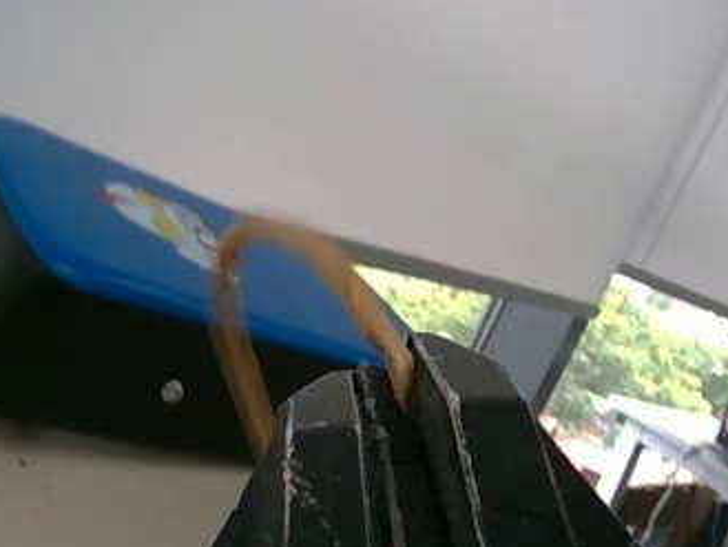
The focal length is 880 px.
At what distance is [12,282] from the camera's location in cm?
41.3

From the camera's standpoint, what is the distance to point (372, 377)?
0.090m

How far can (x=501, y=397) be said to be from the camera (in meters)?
0.075

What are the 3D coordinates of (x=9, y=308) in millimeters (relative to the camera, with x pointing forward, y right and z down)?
(415, -171, 17)

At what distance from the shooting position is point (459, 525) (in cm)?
6.4

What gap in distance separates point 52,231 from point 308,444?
0.380 m

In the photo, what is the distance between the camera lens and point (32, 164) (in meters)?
0.477

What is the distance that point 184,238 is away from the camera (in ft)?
1.725

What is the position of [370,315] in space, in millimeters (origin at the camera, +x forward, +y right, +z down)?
(98, 1, 5)

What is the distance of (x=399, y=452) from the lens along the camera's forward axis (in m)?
0.076

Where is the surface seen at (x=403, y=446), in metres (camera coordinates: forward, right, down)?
(0.078, 0.004, 0.015)

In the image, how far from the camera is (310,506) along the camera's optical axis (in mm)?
64

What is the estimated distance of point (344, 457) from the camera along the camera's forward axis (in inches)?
2.71
